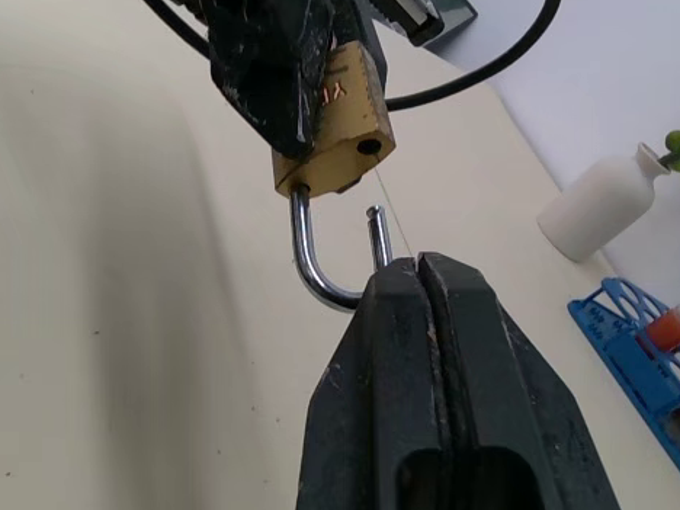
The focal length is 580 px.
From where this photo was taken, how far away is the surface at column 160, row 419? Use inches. About 8.7 in.
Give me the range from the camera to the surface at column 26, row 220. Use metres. About 0.239 m.
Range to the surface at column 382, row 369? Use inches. About 2.7 in.
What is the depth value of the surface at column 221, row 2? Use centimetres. About 11.2 cm.
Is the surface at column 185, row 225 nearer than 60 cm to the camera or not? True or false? True.
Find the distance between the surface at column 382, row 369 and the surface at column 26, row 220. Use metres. About 0.220 m.
